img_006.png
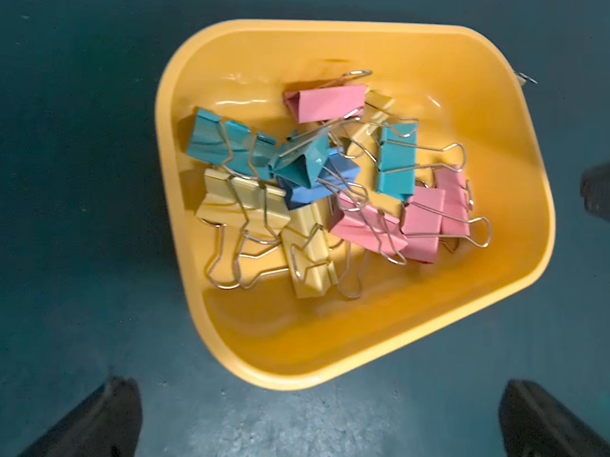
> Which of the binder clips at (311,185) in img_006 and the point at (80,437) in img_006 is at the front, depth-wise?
the point at (80,437) in img_006
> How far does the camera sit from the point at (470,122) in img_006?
approx. 286 millimetres
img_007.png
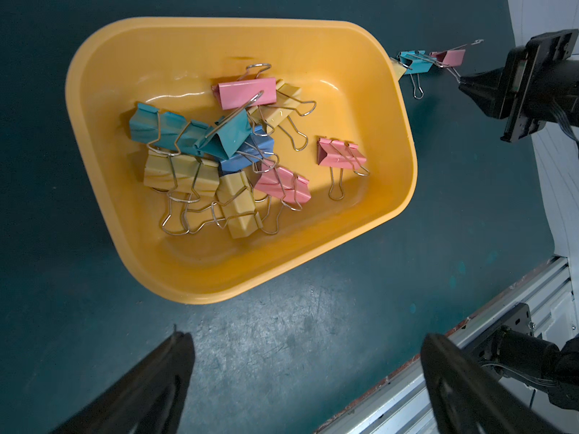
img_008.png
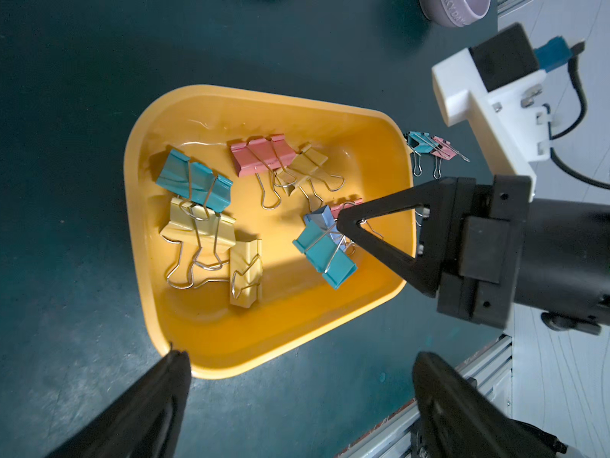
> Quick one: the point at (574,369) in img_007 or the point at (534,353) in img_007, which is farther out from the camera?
the point at (534,353) in img_007
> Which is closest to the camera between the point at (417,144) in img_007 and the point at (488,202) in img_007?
the point at (417,144) in img_007
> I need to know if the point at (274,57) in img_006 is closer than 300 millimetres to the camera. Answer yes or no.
yes
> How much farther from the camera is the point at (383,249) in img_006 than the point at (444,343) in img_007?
177 millimetres
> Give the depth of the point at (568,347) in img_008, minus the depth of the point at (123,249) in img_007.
371 millimetres
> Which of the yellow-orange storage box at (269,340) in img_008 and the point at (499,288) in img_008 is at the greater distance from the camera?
the yellow-orange storage box at (269,340) in img_008
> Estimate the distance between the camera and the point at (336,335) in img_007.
approx. 256 millimetres
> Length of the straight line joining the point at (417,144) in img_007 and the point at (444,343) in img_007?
approx. 292 millimetres
